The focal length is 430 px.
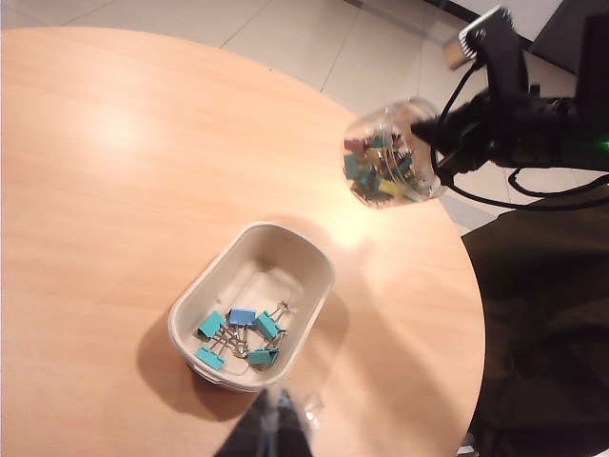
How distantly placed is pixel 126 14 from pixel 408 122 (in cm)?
228.3

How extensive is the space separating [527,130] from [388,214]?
1.010ft

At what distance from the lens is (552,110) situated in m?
0.347

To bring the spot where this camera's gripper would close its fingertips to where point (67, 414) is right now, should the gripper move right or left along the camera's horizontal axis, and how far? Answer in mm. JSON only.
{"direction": "left", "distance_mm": 180}

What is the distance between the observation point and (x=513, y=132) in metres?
0.364

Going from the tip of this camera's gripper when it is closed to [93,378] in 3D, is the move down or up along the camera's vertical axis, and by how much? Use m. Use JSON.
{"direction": "down", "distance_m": 0.085}

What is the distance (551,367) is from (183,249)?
0.489 metres

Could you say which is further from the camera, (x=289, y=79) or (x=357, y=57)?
(x=357, y=57)

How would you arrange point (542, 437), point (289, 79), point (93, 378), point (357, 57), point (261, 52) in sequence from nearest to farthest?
point (93, 378) < point (542, 437) < point (289, 79) < point (261, 52) < point (357, 57)

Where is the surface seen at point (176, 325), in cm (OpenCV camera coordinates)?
(-11.4, 8.0, 36.2)

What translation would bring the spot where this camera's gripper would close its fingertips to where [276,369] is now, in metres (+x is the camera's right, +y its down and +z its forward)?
(-0.022, 0.083, 0.280)

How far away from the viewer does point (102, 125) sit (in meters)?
0.557

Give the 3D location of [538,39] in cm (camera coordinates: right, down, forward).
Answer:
(203.1, -171.4, 390.9)

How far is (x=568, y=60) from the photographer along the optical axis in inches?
154.12

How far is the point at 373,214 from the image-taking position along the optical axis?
2.094ft

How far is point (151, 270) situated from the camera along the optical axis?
44.4cm

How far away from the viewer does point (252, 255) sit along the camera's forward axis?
486 mm

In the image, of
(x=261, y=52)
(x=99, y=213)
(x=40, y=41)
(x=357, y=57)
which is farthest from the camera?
(x=357, y=57)

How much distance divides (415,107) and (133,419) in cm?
37.5

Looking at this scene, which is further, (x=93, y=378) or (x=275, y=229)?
(x=275, y=229)

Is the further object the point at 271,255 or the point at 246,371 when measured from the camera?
the point at 271,255

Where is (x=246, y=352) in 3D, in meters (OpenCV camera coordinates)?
(-0.063, 0.118, 0.415)

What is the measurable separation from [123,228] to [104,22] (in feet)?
6.751

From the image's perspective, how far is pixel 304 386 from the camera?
42.1 cm

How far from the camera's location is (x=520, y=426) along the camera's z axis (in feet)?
1.798

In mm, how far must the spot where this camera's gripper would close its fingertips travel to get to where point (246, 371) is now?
325

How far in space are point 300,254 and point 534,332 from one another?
1.257 feet
